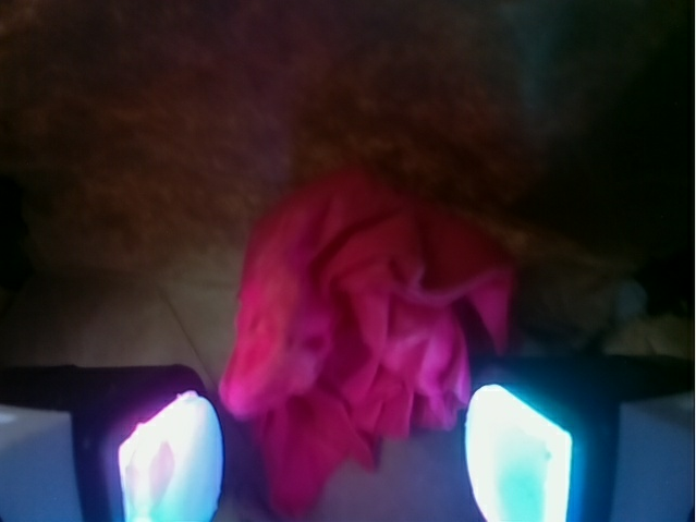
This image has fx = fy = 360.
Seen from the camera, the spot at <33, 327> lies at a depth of 0.090 m.
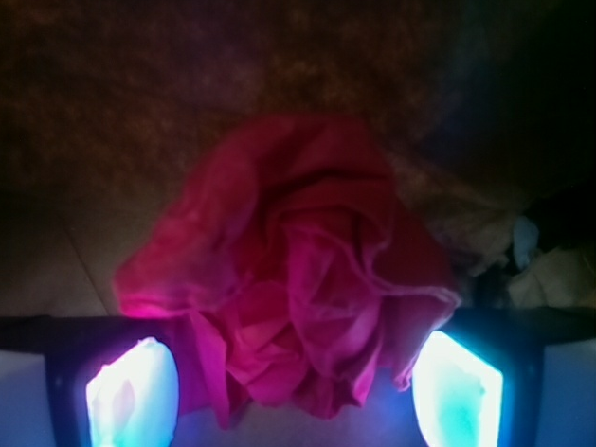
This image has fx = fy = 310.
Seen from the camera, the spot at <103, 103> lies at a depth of 0.066 m.
